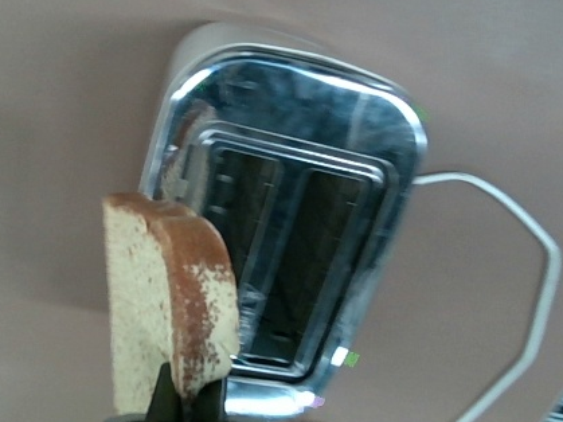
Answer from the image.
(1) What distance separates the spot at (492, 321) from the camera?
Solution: Roughly 605mm.
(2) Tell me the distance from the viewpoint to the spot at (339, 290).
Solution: It's about 339mm away.
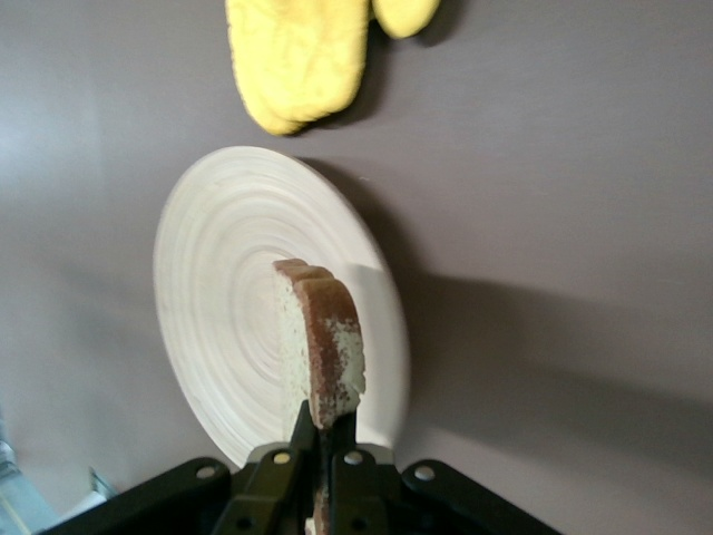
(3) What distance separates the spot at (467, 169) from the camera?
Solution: Roughly 270mm.
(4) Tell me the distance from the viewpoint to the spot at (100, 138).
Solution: It's about 549mm away.
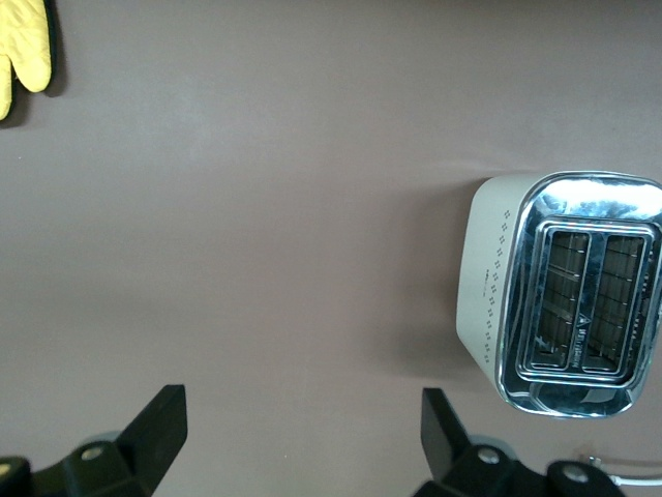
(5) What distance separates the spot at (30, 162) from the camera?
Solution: Roughly 562mm.
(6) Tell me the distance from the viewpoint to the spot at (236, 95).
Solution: It's about 539mm away.
